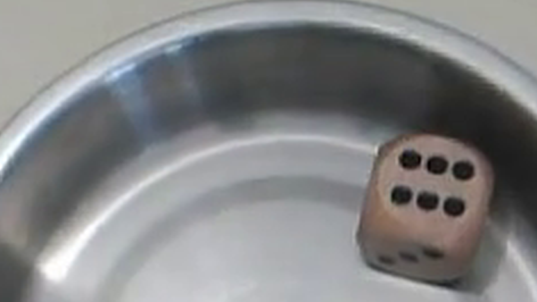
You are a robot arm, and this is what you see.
To put the die at pixel 428,191 dead centre, is aiming the camera a bit more to the left the correct fix?
A) yes
B) no
Answer: B
Turning the image 90 degrees counterclockwise, in which half would the die at pixel 428,191 land, bottom or top?
A) bottom
B) top
Answer: B
